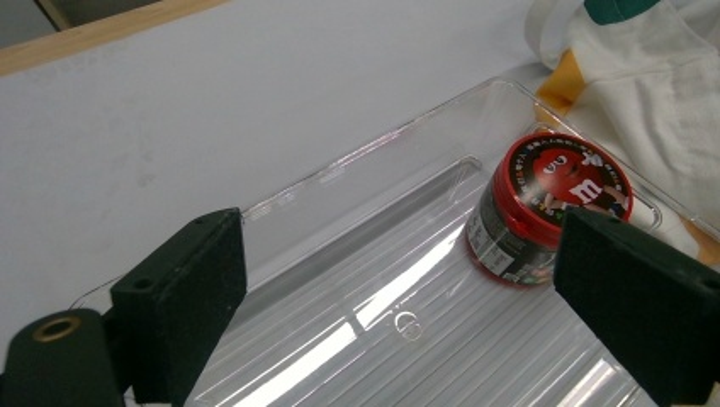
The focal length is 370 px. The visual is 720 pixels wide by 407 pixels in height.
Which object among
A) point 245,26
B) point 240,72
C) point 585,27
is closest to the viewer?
point 585,27

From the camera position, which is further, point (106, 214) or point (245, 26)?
point (245, 26)

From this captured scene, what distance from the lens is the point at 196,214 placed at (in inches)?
10.14

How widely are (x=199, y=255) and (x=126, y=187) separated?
0.786 ft

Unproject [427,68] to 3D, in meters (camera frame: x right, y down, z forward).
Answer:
(0.062, -0.127, 0.345)

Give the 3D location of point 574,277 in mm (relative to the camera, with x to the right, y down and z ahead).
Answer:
(50, 17, 86)

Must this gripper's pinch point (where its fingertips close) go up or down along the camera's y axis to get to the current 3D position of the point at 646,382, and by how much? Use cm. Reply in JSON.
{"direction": "down", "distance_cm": 2.6}

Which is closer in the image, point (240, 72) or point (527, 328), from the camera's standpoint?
point (527, 328)

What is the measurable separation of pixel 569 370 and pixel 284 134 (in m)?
0.252

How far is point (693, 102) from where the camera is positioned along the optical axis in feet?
0.714

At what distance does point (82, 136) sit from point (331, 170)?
203mm

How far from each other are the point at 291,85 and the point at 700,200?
0.304 m

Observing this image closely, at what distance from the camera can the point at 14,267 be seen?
0.234 metres

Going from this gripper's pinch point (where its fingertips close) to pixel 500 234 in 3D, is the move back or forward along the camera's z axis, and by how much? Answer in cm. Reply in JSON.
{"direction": "forward", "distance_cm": 8.2}

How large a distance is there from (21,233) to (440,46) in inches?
14.70

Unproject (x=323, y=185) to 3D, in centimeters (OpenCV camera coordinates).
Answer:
(-2.7, -1.3, 27.2)

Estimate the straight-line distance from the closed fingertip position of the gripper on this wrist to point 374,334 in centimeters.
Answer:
12.4

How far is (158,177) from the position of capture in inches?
10.76

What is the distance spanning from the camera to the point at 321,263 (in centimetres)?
23.9

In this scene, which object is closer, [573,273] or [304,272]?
[573,273]

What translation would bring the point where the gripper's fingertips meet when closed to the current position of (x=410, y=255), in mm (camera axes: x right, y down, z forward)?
(23, 27, 130)

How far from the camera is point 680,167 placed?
0.218 m

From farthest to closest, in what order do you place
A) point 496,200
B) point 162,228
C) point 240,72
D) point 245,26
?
point 245,26 > point 240,72 > point 162,228 > point 496,200

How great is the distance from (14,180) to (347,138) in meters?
0.248

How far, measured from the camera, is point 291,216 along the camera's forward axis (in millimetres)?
258

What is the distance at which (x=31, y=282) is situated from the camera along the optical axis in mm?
229

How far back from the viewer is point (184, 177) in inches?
10.78
